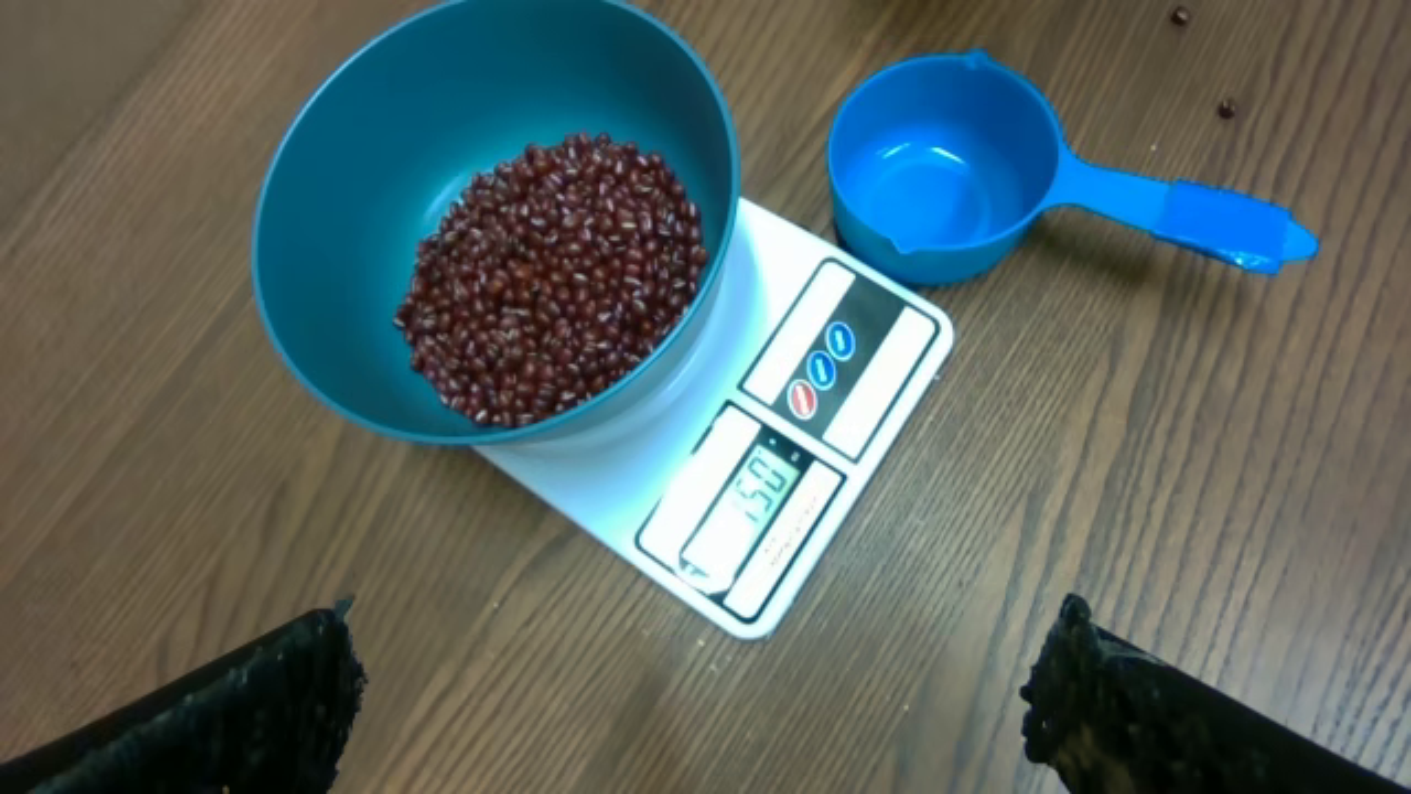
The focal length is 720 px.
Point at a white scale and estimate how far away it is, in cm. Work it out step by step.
Location: (713, 484)
Edge pixels: (618, 552), (835, 248)
Apparent size = sqrt((835 - 618)^2 + (552 - 248)^2) = 374 px
Real size: about 15.0 cm
Distance from the camera = focal length * real size / apparent size = 720 * 15.0 / 374 = 28.9 cm
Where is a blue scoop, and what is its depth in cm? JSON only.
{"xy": [953, 162], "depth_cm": 31.4}
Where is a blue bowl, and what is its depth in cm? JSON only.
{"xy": [497, 76], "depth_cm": 28.2}
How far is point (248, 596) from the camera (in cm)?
31.5
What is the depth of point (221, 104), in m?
0.402
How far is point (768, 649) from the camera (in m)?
0.275
